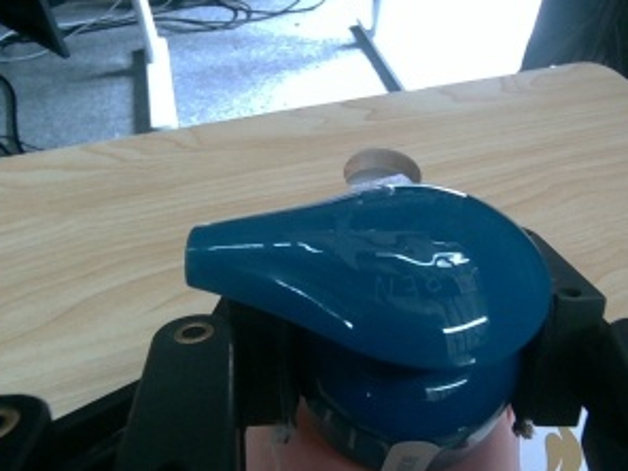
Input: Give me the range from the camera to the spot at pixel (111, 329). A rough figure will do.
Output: ~226mm
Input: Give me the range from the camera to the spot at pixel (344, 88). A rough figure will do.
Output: ~1435mm
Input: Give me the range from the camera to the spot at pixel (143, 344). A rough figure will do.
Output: ~221mm
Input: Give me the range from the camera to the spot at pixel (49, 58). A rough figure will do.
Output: ~1566mm
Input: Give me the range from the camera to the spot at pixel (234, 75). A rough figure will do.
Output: ~1474mm
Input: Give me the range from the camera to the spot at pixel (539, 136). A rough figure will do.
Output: ~322mm
